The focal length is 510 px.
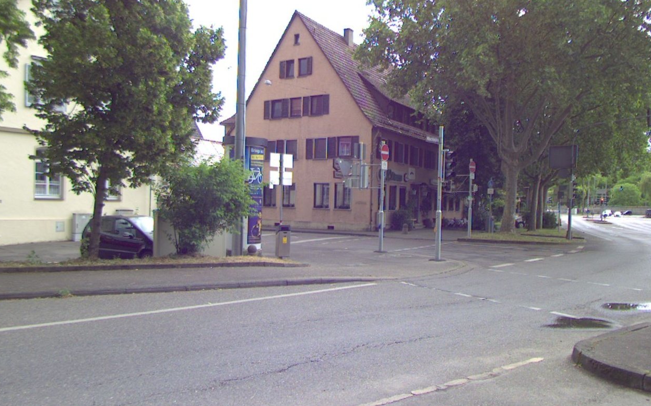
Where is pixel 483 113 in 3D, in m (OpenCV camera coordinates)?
(9.67, -5.25, 31.81)

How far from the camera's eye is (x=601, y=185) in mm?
79130

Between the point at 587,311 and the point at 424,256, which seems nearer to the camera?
the point at 587,311

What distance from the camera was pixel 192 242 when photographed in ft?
39.0

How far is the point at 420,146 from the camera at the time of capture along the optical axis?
39800mm

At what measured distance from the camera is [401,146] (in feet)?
121

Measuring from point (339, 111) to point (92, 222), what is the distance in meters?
23.7

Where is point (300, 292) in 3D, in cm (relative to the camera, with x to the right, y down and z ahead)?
(-44, 150, 888)

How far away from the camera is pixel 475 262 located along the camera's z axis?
14709mm

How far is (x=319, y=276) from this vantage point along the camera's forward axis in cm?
1042

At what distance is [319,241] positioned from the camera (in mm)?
22978

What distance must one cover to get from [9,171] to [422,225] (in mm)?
24530

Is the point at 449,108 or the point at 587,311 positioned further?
the point at 449,108

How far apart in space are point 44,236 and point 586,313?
21278 mm

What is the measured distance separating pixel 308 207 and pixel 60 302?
27.5 meters

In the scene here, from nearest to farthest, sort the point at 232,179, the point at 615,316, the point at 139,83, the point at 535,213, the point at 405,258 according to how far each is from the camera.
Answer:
the point at 615,316 < the point at 139,83 < the point at 232,179 < the point at 405,258 < the point at 535,213

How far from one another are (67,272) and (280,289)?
3.95m

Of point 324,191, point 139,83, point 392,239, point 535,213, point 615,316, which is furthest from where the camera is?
point 535,213

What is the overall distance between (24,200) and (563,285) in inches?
810

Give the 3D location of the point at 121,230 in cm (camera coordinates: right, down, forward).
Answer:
(-616, 80, 1540)

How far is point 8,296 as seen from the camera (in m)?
7.55

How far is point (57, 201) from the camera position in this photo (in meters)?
22.4

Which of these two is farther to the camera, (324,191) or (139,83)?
(324,191)
